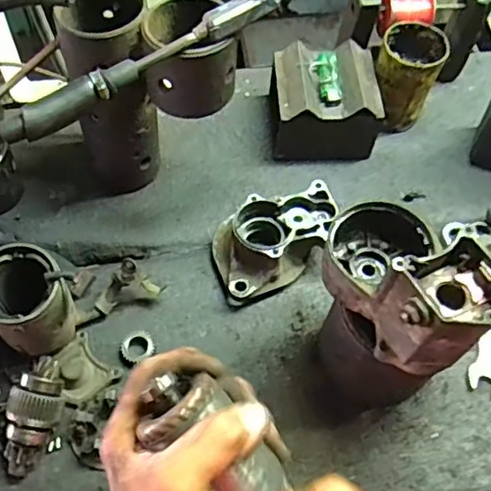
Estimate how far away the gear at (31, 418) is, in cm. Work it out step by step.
Edge pixels: (34, 365), (32, 471)
Physical size ~ 10.3 cm
Apparent size = sqrt((34 - 32)**2 + (471 - 365)**2) = 106 px
Focal length ~ 580 px
Depth = focal length * physical size / apparent size = 580 * 10.3 / 106 = 56.4 cm
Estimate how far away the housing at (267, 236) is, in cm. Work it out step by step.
Edge pixels: (212, 262), (338, 206)
Physical size ~ 15.3 cm
Apparent size = sqrt((338 - 212)**2 + (262 - 206)**2) = 138 px
Depth = focal length * physical size / apparent size = 580 * 15.3 / 138 = 64.3 cm
